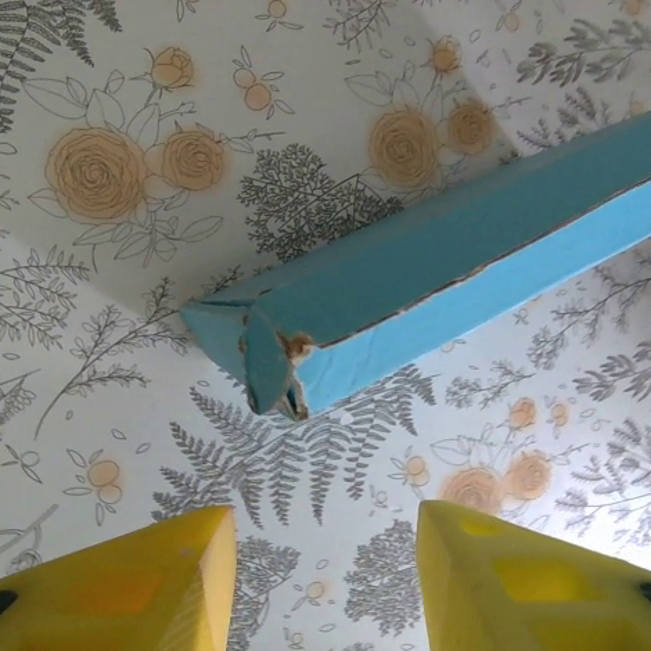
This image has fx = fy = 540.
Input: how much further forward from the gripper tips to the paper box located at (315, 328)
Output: The paper box located at (315, 328) is 3.4 centimetres ahead.
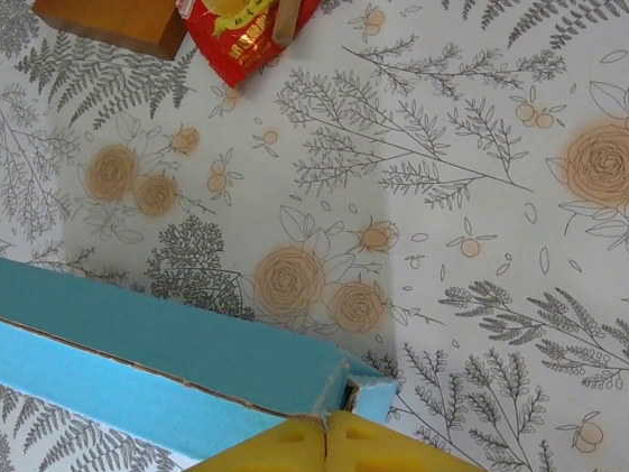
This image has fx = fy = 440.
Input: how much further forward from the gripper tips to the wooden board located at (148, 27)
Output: The wooden board located at (148, 27) is 25.1 centimetres ahead.
